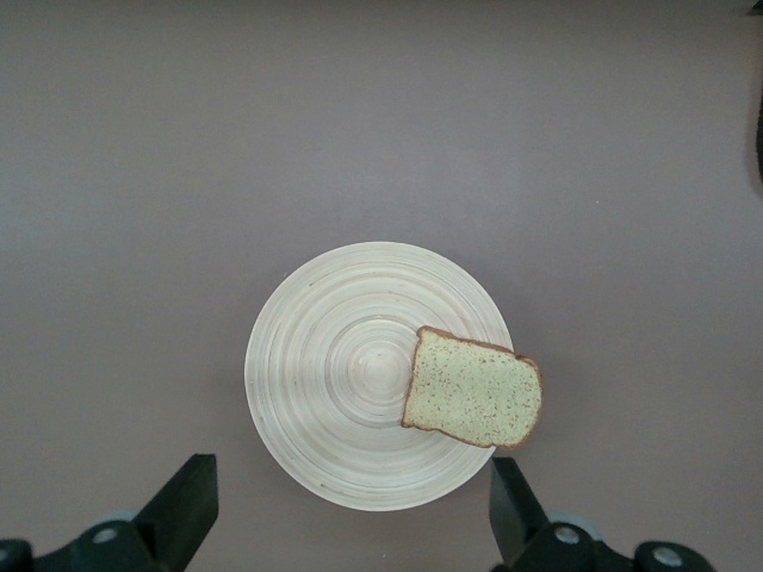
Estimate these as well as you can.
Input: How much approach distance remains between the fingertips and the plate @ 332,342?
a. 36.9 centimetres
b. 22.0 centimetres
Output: a
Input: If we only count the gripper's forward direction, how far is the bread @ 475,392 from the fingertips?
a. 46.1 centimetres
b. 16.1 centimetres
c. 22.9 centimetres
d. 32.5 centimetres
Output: d
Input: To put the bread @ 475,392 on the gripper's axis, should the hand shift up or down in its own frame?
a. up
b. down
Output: b
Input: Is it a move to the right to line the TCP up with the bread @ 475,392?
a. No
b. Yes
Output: b
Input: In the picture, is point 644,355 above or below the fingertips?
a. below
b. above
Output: b
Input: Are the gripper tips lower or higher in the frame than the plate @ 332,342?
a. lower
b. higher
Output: a
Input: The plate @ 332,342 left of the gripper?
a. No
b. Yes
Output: b
